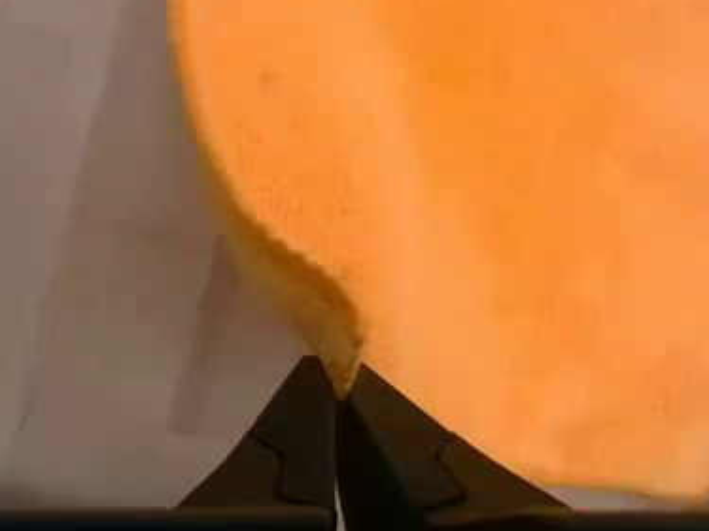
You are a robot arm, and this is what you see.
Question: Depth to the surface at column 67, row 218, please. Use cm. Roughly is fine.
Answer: Around 17 centimetres.

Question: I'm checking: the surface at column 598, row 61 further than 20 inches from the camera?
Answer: Nope.

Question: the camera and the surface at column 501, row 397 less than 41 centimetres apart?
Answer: Yep.

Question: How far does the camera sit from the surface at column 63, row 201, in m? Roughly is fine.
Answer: Around 0.17 metres.

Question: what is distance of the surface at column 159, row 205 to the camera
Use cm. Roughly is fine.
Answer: Around 18 centimetres.

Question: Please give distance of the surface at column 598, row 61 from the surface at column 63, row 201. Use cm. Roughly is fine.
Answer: Around 17 centimetres.

